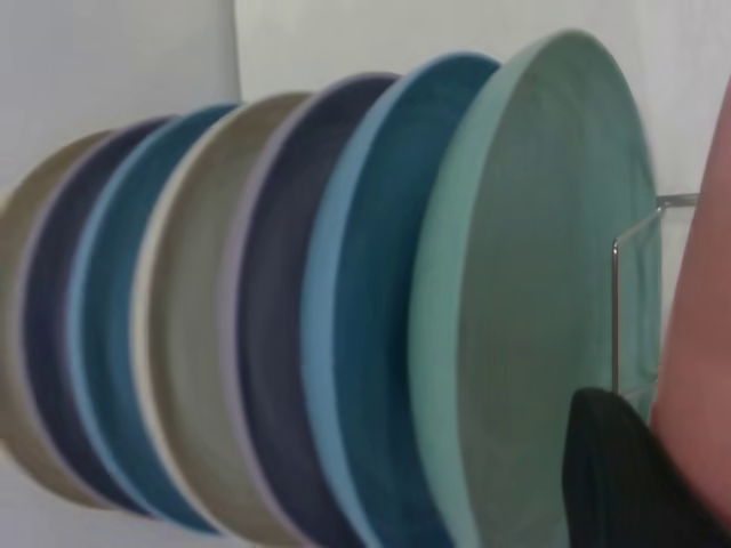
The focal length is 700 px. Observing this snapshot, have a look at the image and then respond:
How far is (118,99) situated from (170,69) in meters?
0.042

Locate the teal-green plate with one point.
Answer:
[549,284]

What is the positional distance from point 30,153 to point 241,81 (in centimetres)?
15.2

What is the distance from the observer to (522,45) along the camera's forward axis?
14.70 inches

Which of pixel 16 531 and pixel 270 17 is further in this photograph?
pixel 270 17

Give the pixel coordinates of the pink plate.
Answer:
[703,343]

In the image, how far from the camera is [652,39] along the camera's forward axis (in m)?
0.342

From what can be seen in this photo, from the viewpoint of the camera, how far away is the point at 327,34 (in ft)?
1.410

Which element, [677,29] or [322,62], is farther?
[322,62]

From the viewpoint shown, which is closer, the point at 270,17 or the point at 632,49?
the point at 632,49

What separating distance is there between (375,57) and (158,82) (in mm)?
127

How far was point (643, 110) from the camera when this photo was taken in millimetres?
347

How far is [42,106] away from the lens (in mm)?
359

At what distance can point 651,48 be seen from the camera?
34.2cm

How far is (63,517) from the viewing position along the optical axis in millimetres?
372

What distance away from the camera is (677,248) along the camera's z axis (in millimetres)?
344

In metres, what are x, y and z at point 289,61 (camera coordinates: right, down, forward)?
(-0.053, -0.140, 0.445)

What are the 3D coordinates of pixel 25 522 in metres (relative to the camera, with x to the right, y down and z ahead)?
(-0.175, 0.121, 0.356)

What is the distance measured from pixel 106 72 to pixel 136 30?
0.108 feet
